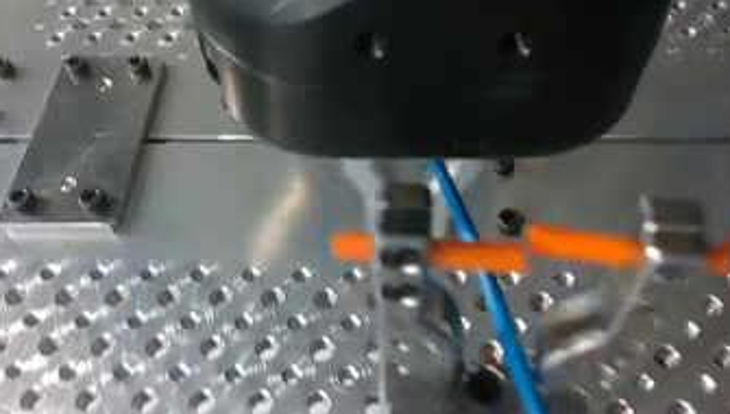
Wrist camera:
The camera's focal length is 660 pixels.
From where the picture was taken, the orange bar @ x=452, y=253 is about 71 mm away.
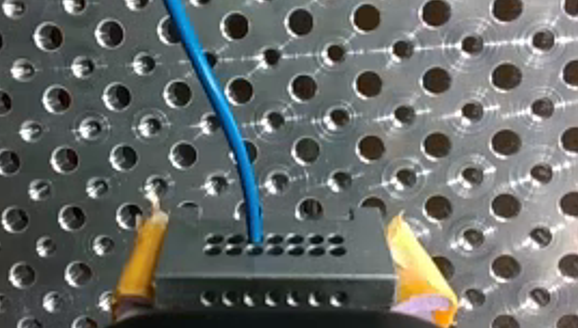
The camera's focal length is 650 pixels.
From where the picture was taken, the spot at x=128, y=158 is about 213 mm away.
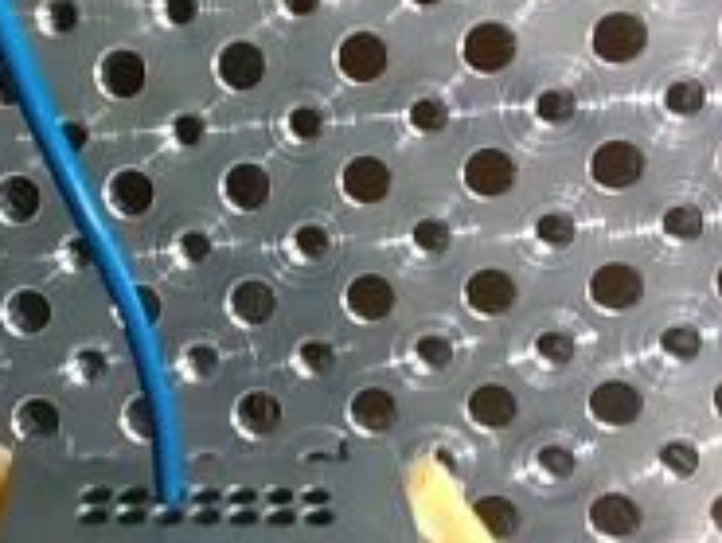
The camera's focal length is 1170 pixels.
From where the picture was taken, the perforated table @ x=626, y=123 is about 200 mm away.
